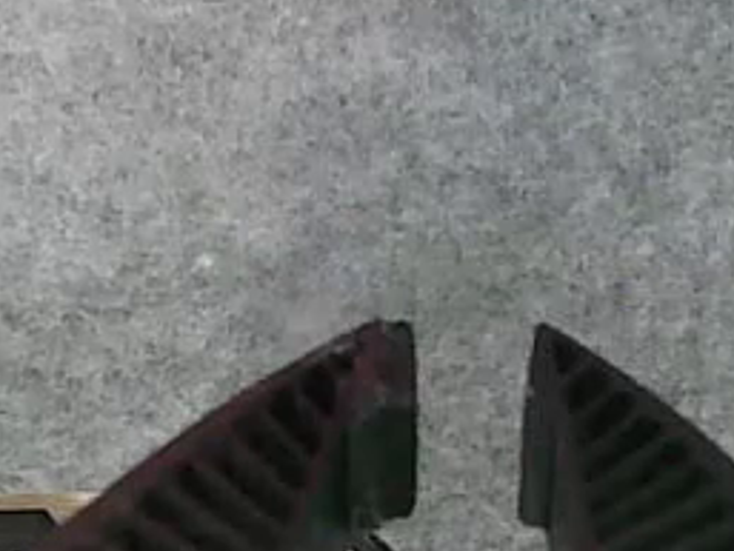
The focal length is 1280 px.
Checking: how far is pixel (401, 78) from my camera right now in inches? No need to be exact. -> 8
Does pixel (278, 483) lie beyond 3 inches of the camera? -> yes
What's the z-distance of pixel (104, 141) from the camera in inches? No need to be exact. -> 8
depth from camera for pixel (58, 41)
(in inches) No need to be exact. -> 8
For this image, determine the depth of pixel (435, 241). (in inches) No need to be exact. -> 8
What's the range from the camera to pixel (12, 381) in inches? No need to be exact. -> 9
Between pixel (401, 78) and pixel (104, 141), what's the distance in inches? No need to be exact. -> 2
